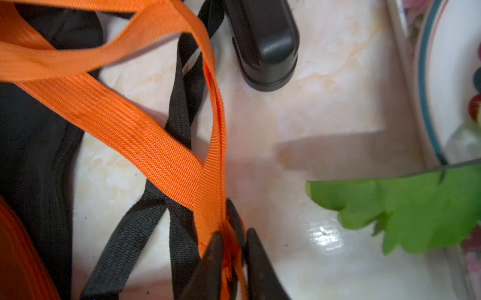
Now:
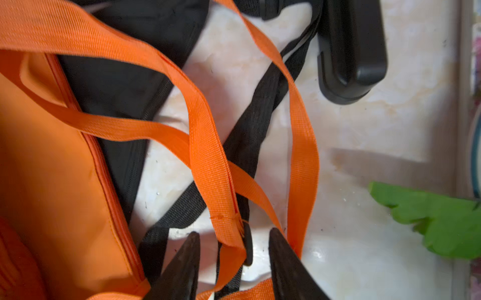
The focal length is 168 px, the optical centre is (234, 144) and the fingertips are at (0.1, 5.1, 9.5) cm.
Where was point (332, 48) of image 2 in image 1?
[234, 29]
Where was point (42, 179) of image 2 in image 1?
out of view
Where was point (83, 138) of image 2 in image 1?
out of view
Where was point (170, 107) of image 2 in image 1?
[87, 149]
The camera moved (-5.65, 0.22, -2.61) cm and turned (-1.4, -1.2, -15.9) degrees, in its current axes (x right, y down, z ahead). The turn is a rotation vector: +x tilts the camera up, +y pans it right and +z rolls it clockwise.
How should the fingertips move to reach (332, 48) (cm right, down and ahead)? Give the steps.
In image 1: (234, 29)
Lens distortion: small
Corrected for the turn = (234, 29) rotated by (1.4, 1.2, 15.9) degrees = (270, 28)
Disparity in x = 270 - 332 = -62 px
Pixels from centre = 270 - 234 = 36 px
Depth = (focal length * move right - pixels from centre * move ahead) / disparity = (168 * (-5.65) - 36 * (-2.61)) / (-62) = (-949.2 - (-93.96)) / (-62) = -855.24 / (-62) = 13.8 cm
Right of the camera ≈ 8.1 cm
Down from the camera ≈ -7.4 cm
From the fingertips = (right, down, depth) - fingertips = (8.1, -7.4, 13.8) - (0.1, 5.1, 9.5) = (8.0, -12.5, 4.3) cm
Is that point where the fingertips would close? no
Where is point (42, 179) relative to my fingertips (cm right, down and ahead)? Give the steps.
In image 1: out of view, so can't triangulate
Depth by eye ≈ 16.1 cm
Right of the camera ≈ -18.4 cm
Down from the camera ≈ 3.1 cm
From the fingertips = (right, down, depth) - fingertips = (-18.4, 3.1, 16.1) - (0.1, 5.1, 9.5) = (-18.5, -2.0, 6.6) cm
Is that point where the fingertips would close? no
